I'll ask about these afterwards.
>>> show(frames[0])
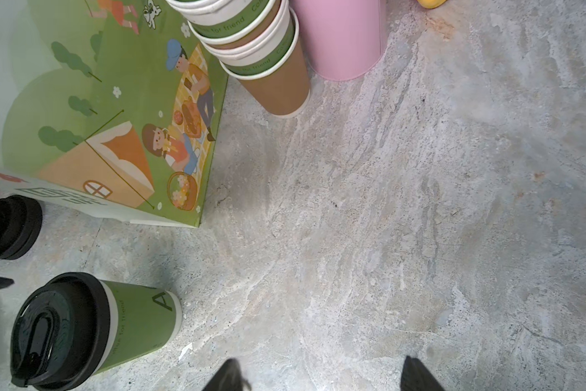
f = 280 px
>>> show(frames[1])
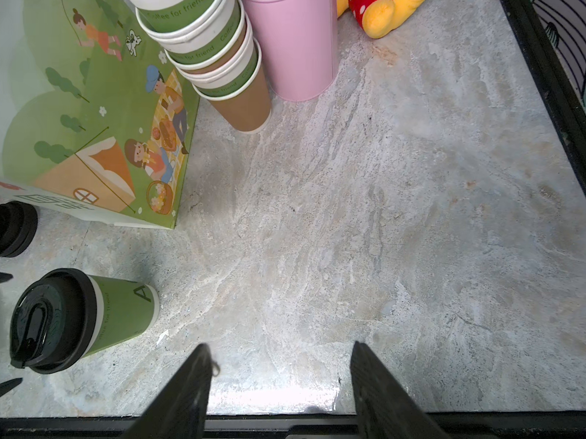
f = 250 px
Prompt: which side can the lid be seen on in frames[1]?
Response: left

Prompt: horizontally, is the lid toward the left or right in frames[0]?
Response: left

